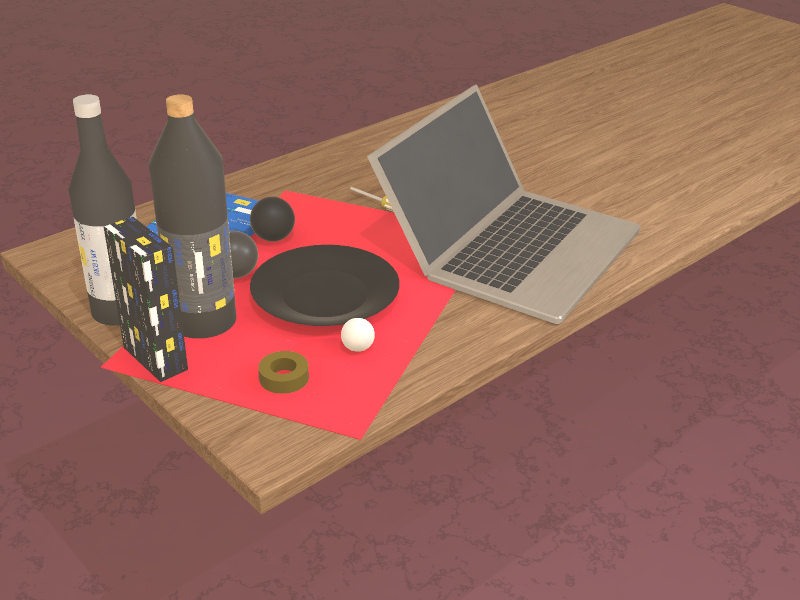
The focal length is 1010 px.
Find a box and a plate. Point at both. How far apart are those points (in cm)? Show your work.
Box: at (147, 297), depth ≈ 116.9 cm
Plate: at (324, 285), depth ≈ 141.6 cm
Gap across the image ≈ 18.6 cm
Depth gap = 141.6 − 116.9 = 24.7 cm
Distance = √(gap across the image² + depth gap²) = √(18.6² + 24.7²) = 30.9 cm
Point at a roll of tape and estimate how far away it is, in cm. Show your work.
Pixel: (283, 380)
Edge pixels: (259, 372), (308, 372)
Span in pixels = 308 − 259 = 49 px
Actual span ≈ 5.9 cm
Distance from the camera = focal length × actual span ÷ span in pixels = 1010 × 5.9 ÷ 49 = 121.6 cm
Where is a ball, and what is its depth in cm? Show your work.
Pixel: (357, 334)
Edge pixels: (341, 334), (374, 334)
Span in pixels = 374 − 341 = 33 px
Actual span ≈ 4.1 cm
Distance from the camera = focal length × actual span ÷ span in pixels = 1010 × 4.1 ÷ 33 = 125.5 cm
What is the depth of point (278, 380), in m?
1.215
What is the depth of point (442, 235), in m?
1.469
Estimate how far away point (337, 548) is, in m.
1.935
